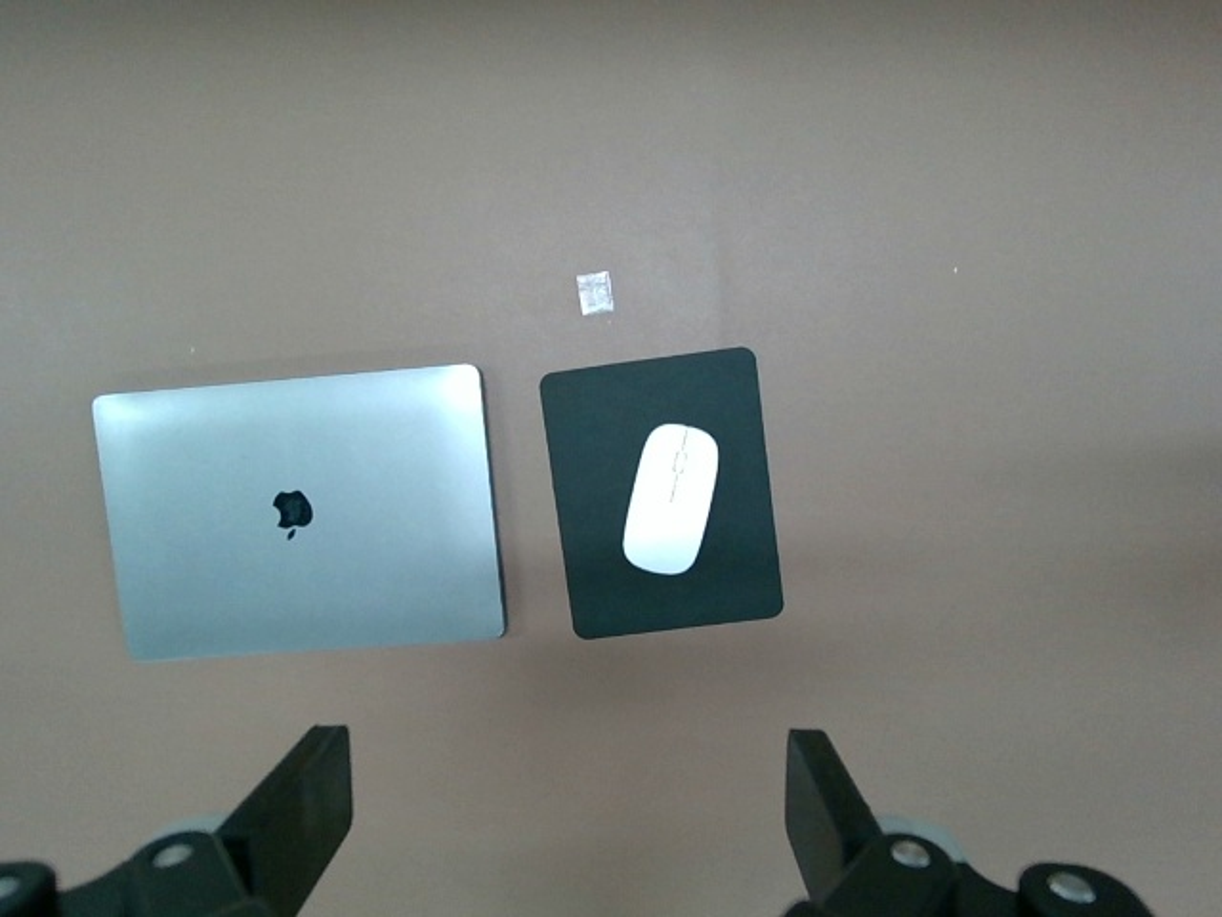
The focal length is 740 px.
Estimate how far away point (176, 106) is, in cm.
55.5
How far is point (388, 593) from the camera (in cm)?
57.5
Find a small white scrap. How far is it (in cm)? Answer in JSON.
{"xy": [592, 285], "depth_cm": 55.5}
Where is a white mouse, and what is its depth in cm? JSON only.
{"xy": [676, 472], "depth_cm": 56.4}
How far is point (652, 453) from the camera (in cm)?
56.4
